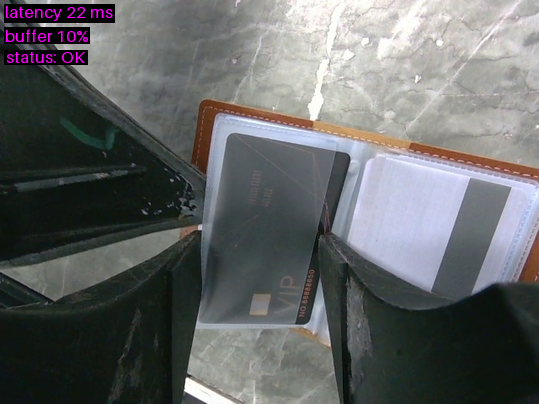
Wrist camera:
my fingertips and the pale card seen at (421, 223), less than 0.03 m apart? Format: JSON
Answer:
{"estimate": false}
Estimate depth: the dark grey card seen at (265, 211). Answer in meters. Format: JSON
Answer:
{"estimate_m": 0.140}
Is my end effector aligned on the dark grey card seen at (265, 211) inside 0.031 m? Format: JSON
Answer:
{"estimate": true}
